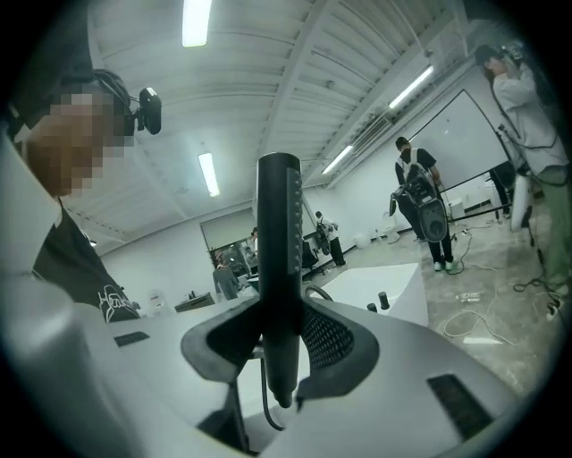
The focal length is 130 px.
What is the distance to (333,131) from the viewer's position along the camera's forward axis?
7.830 feet

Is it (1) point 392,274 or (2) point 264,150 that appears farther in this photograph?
(2) point 264,150

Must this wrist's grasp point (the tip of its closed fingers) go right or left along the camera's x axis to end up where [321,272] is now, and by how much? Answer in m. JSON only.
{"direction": "right", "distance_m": 1.037}

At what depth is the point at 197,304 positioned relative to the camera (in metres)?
2.42

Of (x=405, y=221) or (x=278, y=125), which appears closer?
(x=278, y=125)

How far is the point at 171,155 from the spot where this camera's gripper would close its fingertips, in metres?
2.36

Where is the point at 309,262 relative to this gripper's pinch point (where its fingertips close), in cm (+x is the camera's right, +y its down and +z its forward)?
(70.4, 78.3, 340.0)

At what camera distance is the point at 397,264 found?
190.7 cm

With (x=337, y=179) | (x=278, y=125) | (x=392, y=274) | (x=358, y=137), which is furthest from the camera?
(x=337, y=179)

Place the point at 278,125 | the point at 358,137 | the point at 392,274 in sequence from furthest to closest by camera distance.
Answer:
1. the point at 358,137
2. the point at 278,125
3. the point at 392,274

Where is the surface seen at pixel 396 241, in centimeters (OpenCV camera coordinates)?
(291.4, 25.5, 288.8)

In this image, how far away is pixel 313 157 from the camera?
125.26 inches

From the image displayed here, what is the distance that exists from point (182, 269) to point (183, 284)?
14.70 inches

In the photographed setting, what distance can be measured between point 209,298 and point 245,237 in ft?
5.84

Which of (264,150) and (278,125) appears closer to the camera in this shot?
(278,125)

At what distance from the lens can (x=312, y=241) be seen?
4250mm

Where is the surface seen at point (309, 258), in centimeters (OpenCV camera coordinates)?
(70.0, 74.4, 353.0)

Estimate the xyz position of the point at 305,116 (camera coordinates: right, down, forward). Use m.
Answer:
(0.359, -1.894, 1.827)

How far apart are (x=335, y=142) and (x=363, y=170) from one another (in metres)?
1.58

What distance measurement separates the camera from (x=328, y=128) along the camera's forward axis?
226.3 centimetres

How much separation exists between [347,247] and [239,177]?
4.00 m

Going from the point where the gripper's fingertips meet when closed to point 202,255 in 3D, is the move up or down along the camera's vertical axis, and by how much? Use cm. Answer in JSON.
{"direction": "down", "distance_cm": 56.1}

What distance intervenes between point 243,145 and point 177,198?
1.74m

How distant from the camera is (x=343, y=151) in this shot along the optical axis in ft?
8.99

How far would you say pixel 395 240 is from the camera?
2.88m

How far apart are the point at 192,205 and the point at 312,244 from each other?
139.37 inches

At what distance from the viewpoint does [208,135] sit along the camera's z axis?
1492mm
